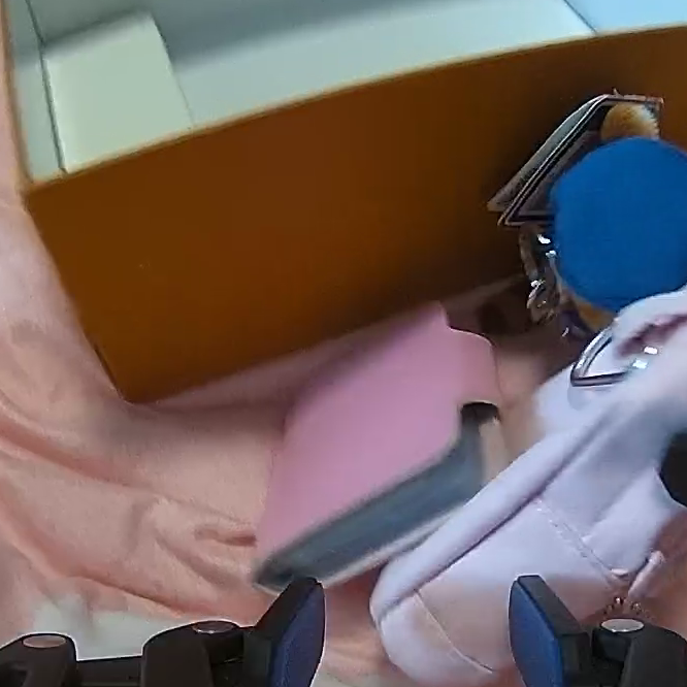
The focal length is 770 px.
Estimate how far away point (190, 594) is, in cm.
22.2
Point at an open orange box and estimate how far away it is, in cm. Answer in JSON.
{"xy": [373, 218], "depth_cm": 23.6}
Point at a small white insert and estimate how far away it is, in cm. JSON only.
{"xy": [109, 78], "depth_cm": 31.1}
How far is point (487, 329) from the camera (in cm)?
29.4
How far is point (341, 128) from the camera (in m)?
0.20
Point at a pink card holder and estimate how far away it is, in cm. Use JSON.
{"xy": [384, 434], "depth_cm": 21.6}
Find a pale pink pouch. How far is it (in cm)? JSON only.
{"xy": [631, 434], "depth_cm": 15.9}
